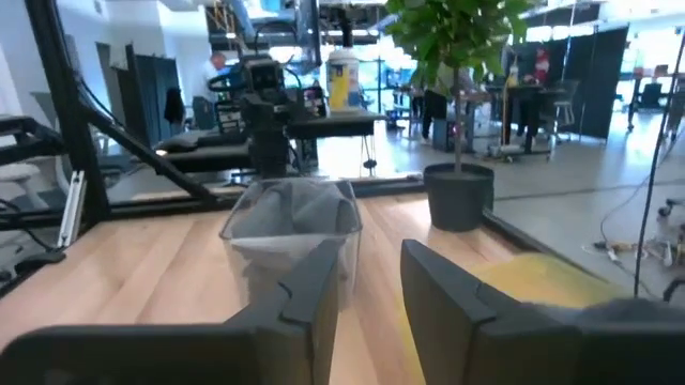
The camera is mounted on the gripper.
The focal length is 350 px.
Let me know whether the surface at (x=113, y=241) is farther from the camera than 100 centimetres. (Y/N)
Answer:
N.
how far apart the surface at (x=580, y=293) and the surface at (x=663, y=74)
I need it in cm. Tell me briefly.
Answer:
approx 595.4 centimetres
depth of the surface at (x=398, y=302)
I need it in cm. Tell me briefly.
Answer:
It's 41.9 centimetres away.
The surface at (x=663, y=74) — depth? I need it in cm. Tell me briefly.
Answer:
Somewhere near 446.8 centimetres.
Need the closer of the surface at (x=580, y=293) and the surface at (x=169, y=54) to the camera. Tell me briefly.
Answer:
The surface at (x=580, y=293), I think.
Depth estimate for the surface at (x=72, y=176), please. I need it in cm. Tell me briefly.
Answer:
Depth: 68.7 centimetres.
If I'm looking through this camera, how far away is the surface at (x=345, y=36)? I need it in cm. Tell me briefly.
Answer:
Around 129.5 centimetres.
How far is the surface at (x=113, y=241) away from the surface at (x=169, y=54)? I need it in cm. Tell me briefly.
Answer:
The distance is about 495.3 centimetres.
